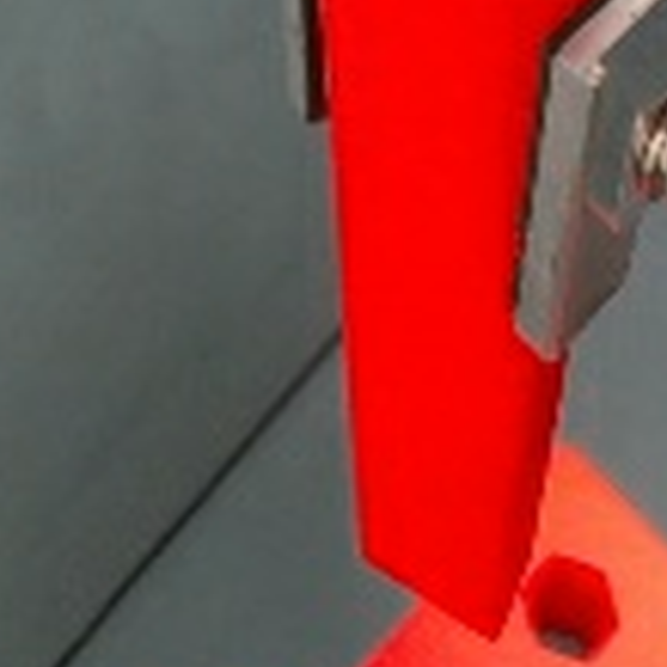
camera depth of the spot at pixel x=266, y=474:
46.9 cm.
more distant of the spot at pixel x=492, y=82 / the spot at pixel x=39, y=468:
The spot at pixel x=39, y=468.
the spot at pixel x=3, y=52–the spot at pixel x=266, y=474 distance:
18.5 cm.
distance between the spot at pixel x=315, y=566 and the spot at pixel x=125, y=33:
20.2 cm.
